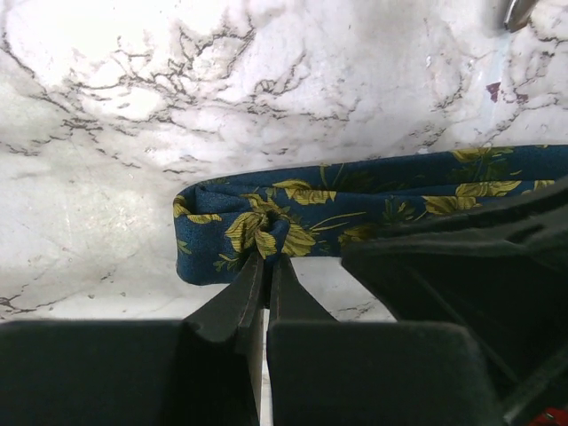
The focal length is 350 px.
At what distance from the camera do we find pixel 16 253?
0.154 metres

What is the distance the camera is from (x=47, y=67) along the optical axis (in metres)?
0.137

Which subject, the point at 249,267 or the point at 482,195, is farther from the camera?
the point at 482,195

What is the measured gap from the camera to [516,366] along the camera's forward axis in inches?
4.05

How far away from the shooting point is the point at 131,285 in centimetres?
16.7

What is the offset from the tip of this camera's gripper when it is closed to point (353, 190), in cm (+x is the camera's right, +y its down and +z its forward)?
(3.9, -3.2, 1.8)

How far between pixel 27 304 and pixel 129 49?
0.126m

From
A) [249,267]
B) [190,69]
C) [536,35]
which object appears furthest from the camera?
[536,35]

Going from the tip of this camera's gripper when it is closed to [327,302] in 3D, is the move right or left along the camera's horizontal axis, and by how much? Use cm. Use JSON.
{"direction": "right", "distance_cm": 2.8}

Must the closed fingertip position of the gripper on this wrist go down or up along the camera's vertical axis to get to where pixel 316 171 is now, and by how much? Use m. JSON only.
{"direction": "up", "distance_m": 0.040}

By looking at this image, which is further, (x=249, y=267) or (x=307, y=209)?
(x=307, y=209)

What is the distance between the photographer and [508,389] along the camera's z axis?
106 mm

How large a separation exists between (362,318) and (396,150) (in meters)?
0.093

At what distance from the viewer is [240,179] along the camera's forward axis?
158mm

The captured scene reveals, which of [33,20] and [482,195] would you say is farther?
[482,195]

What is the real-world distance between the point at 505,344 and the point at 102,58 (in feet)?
0.588

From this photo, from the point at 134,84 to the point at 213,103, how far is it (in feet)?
0.107

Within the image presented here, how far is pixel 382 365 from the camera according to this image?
0.104ft

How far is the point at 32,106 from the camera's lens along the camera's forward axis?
139 mm

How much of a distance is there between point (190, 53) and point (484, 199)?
152 mm

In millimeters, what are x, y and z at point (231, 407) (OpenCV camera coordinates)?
(-11, 37, 67)

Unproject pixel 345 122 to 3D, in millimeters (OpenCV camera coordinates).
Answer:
(27, -44, 162)

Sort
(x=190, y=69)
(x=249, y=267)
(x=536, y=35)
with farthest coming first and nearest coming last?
(x=536, y=35), (x=190, y=69), (x=249, y=267)

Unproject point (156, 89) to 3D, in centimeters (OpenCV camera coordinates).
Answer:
(-5.5, -5.4, 14.5)

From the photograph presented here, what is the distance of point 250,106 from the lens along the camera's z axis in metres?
0.153

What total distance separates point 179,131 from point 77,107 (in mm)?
41

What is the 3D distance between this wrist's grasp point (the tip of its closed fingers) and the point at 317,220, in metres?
0.031
